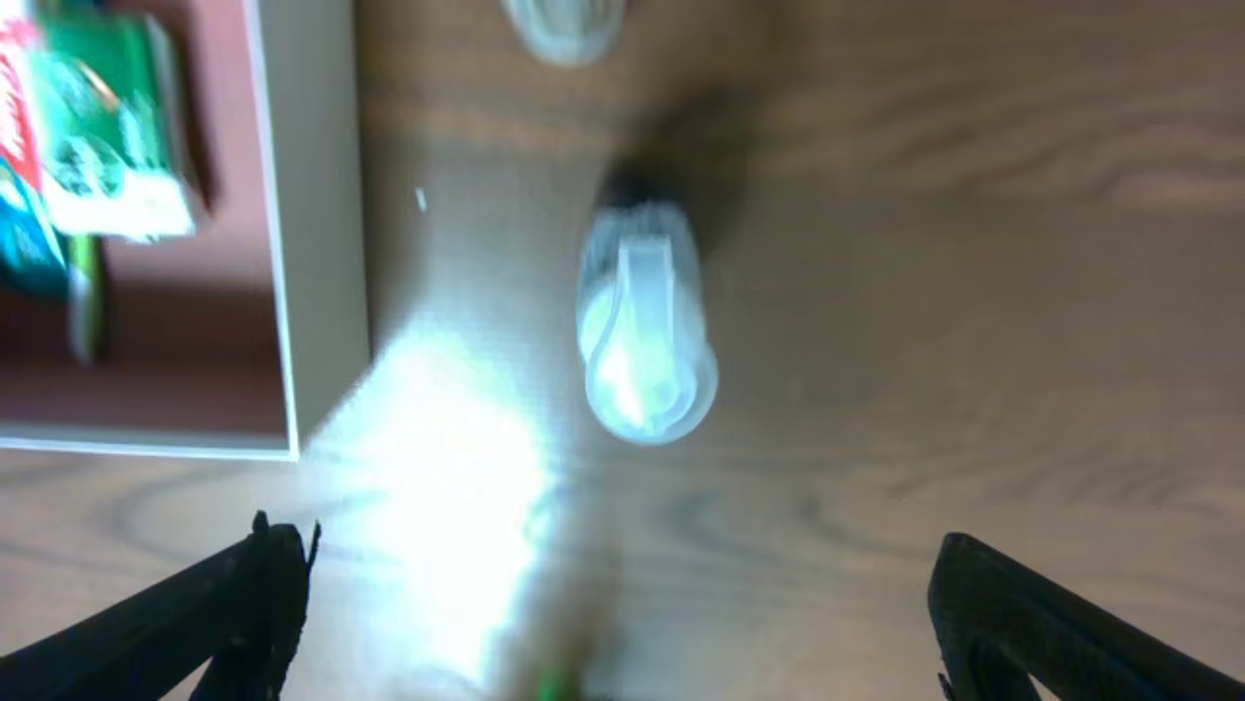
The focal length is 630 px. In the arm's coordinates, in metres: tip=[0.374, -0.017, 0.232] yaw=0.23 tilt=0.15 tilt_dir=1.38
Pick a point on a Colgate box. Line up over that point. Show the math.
Colgate box: at (92, 139)
Where the gripper would land: (599, 396)
Gap right in the image: about -0.210 m
Gap up in the image: about 0.067 m
Image right, in the arm's axes = (cos(yaw), sin(yaw)) = (cos(0.23), sin(0.23)) = (0.974, 0.228)
Image up, in the arm's axes = (-sin(yaw), cos(yaw)) = (-0.228, 0.974)
Move = gap right * image right + gap up * image up = -0.210 * (0.974, 0.228) + 0.067 * (-0.228, 0.974) = (-0.220, 0.017) m
Target = tip + move = (0.374, -0.017) + (-0.220, 0.017) = (0.154, 0.000) m
Length of the move = sqrt((-0.220)^2 + 0.017^2) = 0.221 m
Already lined up (within 0.02 m)? 0.221 >= 0.02, so no
